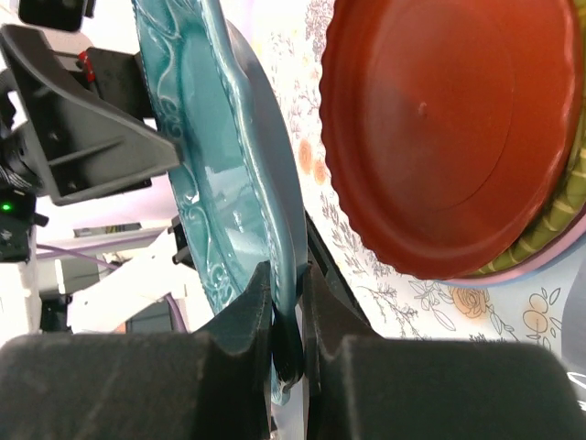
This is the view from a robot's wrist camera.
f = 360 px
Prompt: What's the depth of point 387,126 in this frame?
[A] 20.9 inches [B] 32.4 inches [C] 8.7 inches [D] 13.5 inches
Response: [C] 8.7 inches

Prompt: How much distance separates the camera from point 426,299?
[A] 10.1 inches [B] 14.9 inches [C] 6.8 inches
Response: [A] 10.1 inches

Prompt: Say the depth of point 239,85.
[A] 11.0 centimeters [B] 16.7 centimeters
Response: [A] 11.0 centimeters

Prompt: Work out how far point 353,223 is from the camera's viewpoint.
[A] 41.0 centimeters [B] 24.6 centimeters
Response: [B] 24.6 centimeters

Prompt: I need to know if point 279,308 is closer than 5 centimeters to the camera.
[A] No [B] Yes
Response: [A] No

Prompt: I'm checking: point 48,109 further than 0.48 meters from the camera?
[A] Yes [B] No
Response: [B] No

